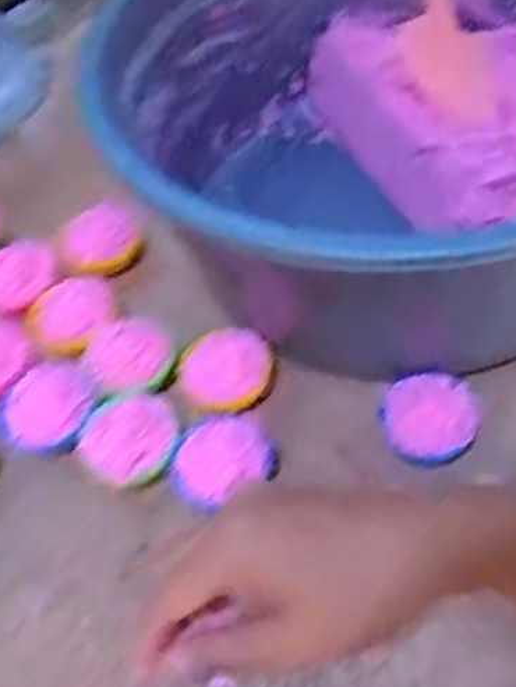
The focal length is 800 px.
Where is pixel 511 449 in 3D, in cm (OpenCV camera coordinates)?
(16.2, 6.8, 50.6)

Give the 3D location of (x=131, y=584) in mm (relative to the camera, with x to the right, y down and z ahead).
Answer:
(-72, 139, 482)

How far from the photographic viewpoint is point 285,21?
26.25 inches

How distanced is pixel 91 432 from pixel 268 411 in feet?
0.365

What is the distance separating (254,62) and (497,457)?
1.270 ft

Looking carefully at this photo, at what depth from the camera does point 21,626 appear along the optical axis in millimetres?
482

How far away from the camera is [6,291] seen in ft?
1.971

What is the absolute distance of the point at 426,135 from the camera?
56.4 cm

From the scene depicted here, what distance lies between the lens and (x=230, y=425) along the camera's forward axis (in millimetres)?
511

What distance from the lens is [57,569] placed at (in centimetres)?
49.4

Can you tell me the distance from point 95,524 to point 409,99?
0.360m

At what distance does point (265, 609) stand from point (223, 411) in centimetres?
21.6

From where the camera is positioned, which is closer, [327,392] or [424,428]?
[424,428]

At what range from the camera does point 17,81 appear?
80.1 cm

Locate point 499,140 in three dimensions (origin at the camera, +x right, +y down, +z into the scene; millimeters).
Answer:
(160, -135, 516)

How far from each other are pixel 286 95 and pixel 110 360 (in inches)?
12.41

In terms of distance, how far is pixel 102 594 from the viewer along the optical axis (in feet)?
1.583

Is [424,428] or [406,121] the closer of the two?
[424,428]

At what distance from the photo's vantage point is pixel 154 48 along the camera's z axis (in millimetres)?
573

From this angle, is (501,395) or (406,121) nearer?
(501,395)

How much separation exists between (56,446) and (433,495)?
0.787 feet
